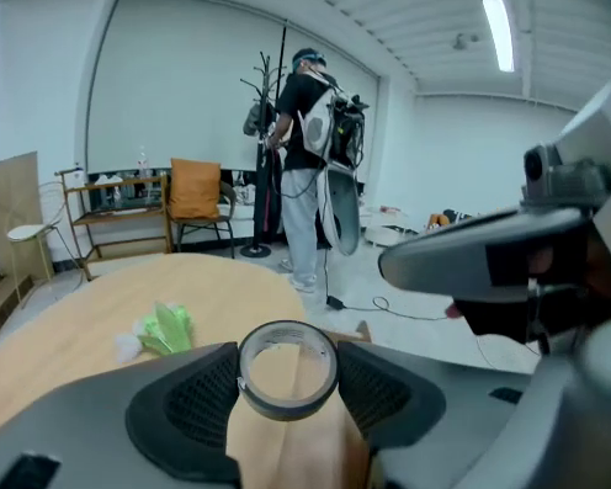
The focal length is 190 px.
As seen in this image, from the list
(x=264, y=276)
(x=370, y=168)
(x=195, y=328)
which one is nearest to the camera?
(x=195, y=328)

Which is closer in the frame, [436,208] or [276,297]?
[276,297]

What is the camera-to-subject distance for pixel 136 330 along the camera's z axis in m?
0.19

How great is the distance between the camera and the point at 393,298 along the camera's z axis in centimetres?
128.5

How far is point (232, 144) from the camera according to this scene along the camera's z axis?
1.63 meters

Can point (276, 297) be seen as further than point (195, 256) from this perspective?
No

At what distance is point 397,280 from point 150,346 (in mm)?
318

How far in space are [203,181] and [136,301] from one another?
1.28 m

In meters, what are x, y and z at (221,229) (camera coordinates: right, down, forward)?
(-0.786, -0.144, 1.640)

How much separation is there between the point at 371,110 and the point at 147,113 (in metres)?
3.00

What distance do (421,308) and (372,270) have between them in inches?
23.52

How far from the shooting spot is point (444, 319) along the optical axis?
42.74 inches

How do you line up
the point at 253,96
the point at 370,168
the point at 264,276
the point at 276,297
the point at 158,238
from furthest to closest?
the point at 370,168 → the point at 253,96 → the point at 158,238 → the point at 264,276 → the point at 276,297

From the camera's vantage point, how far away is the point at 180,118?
1269 mm

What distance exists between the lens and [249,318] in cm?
30.6

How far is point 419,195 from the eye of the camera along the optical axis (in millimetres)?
3282

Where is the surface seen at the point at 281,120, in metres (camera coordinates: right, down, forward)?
(-0.123, -0.694, 0.931)

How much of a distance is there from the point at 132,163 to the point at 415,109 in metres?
4.49

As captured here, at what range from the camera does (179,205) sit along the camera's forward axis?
1.16 meters

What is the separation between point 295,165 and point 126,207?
4.632 ft

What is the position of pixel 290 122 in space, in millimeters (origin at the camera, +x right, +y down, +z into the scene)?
(-76, -680, 940)

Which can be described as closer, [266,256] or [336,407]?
[336,407]

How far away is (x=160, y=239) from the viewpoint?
130.0cm
